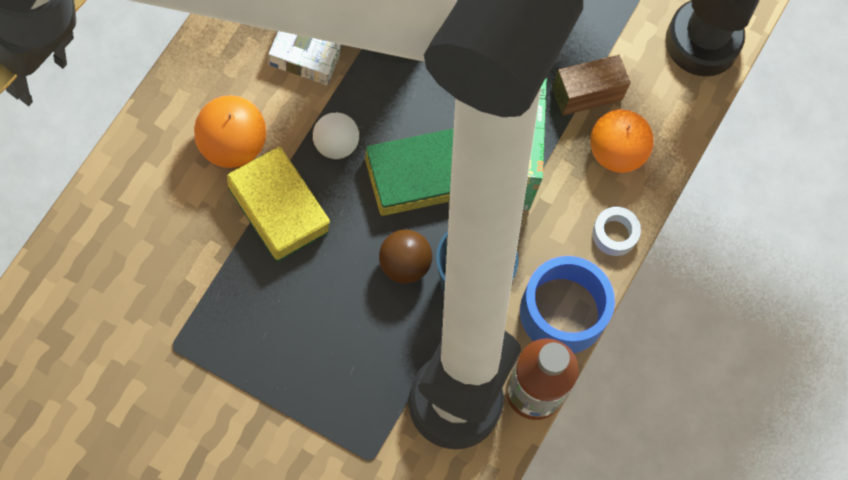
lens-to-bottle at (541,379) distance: 1.72 m
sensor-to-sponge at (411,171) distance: 1.86 m
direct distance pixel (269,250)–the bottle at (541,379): 0.33 m
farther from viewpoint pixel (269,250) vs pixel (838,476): pixel (838,476)
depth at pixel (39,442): 1.76 m
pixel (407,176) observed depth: 1.86 m
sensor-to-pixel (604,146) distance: 1.88 m
